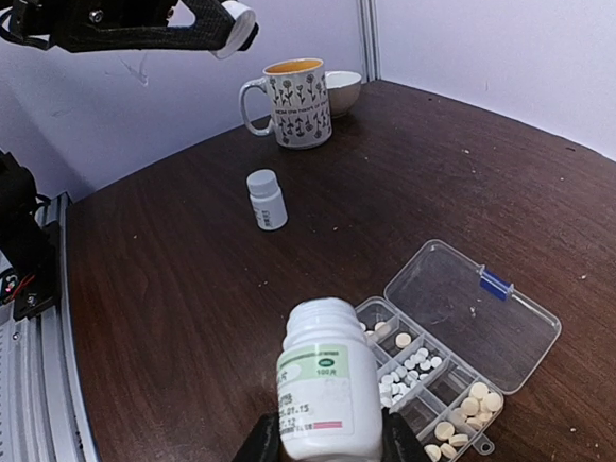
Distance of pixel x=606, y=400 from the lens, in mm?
172

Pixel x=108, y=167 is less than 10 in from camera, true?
no

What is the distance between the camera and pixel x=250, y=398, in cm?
23.4

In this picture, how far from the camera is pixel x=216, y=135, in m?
0.626

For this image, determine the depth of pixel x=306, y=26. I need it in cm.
68.1

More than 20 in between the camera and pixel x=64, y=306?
no

